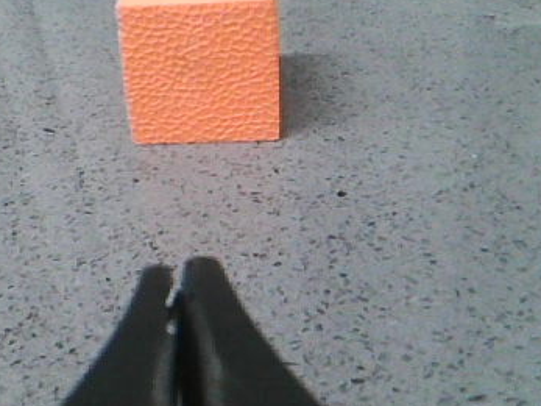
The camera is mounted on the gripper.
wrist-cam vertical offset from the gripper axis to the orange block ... Up by 0.4 cm
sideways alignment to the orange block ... Right by 0.3 cm
